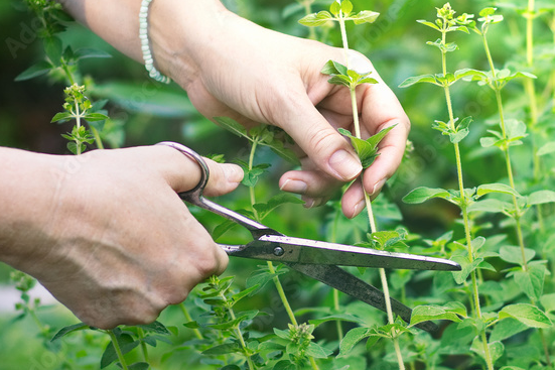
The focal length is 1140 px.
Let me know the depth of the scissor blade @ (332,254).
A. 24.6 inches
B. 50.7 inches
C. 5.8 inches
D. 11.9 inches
A.

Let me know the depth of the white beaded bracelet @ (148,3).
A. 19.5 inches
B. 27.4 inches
B.

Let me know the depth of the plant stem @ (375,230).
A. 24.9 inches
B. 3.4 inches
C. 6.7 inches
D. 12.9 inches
A.

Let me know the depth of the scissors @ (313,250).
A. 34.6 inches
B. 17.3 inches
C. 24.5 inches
C.

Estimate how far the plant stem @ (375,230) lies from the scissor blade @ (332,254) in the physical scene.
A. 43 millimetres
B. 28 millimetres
B.

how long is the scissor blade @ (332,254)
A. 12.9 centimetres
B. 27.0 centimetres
A.

